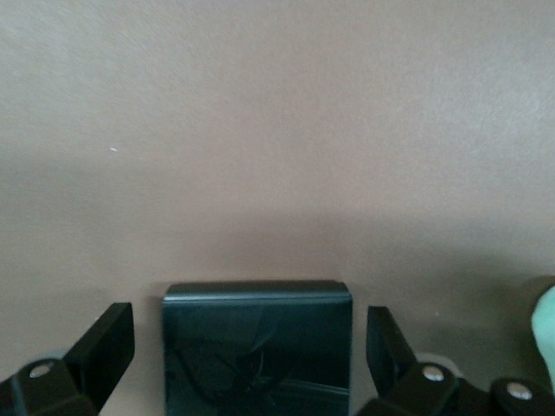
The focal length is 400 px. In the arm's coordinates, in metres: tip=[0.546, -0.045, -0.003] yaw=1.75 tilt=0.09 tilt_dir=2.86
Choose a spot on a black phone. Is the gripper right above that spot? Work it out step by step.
Black phone: at (256, 350)
Going straight down, the gripper lands at: (253, 315)
Offset right in the picture ≈ 0.001 m
Offset up in the picture ≈ -0.010 m
Picture right, in the arm's axes = (cos(yaw), sin(yaw)) = (cos(1.75), sin(1.75)) = (-0.178, 0.984)
Picture up, in the arm's axes = (-sin(yaw), cos(yaw)) = (-0.984, -0.178)
Move = offset right × picture right + offset up × picture up = 0.001 × (-0.178, 0.984) + (-0.010) × (-0.984, -0.178) = (0.010, 0.003) m
Goal = tip + move = (0.546, -0.045) + (0.010, 0.003) = (0.556, -0.042) m
Length of the move = √(0.010² + 0.003²) = 0.010 m
Lined up (within 0.02 m)? 0.010 < 0.02, so yes
